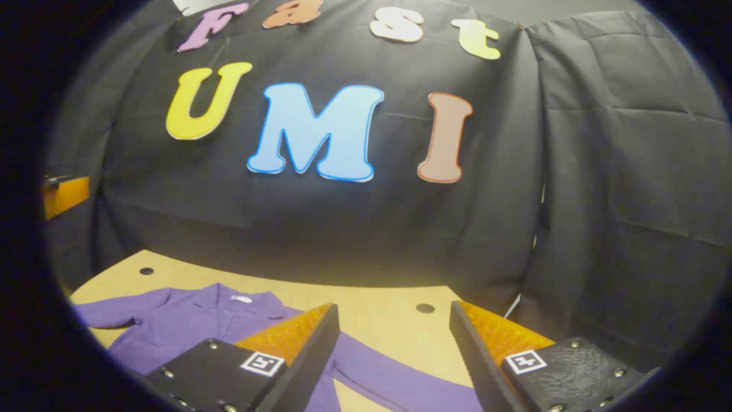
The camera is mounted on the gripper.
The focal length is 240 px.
What is the depth value of pixel [441, 172]? Round it. 64 centimeters.
What's the distance from my viewpoint to pixel [345, 310]? Round it. 52 centimeters.
What's the 3D distance pixel [482, 204] to pixel [290, 169]? Round it. 58 centimeters.
